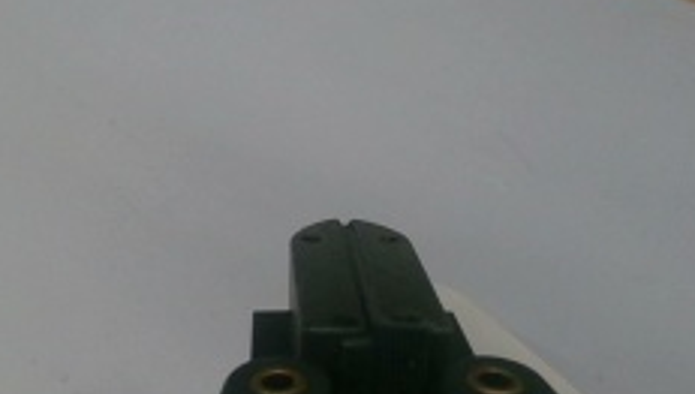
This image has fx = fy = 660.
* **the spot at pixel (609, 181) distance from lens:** 21 centimetres
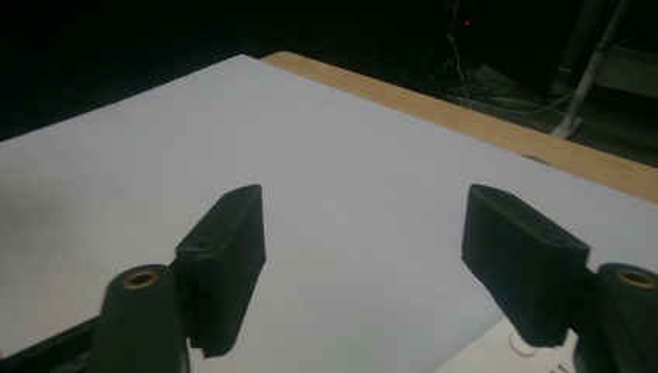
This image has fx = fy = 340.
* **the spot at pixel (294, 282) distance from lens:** 27 centimetres
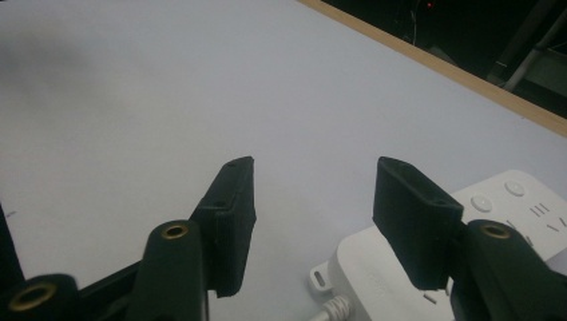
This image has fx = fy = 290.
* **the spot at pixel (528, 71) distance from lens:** 138 centimetres
